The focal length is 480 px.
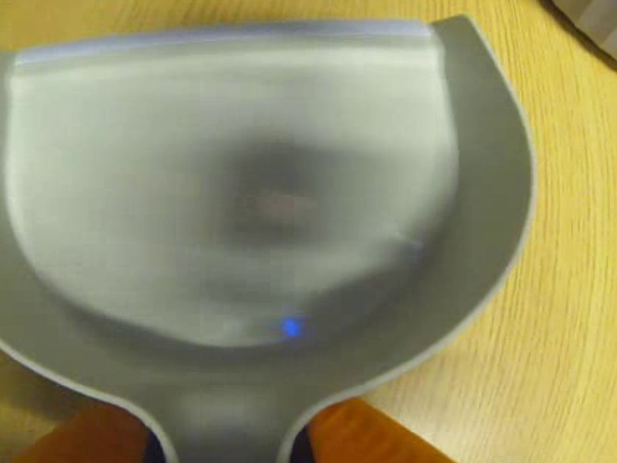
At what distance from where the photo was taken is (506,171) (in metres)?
0.14

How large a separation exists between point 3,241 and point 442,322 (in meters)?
0.15

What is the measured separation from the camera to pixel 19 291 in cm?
13.4

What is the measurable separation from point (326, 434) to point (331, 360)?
3.2 cm

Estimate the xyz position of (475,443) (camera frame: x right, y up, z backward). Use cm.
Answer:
(7.0, -9.7, -16.3)

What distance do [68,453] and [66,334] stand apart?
0.06 metres

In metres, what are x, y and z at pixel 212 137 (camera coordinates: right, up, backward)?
(-0.034, 0.038, -0.164)

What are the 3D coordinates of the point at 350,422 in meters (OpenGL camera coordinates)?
(0.013, -0.056, -0.113)

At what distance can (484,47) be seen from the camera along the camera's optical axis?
0.15m

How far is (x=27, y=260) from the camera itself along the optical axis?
14.9cm

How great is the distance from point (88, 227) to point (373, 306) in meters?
0.10

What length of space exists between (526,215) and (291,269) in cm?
7.9

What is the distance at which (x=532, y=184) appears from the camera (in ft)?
0.43

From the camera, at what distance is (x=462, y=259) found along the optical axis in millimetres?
146

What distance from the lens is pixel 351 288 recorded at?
15.8 cm

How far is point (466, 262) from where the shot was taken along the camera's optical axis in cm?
14.3

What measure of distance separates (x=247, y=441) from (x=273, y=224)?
0.278 ft

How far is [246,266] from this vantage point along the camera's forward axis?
159 mm
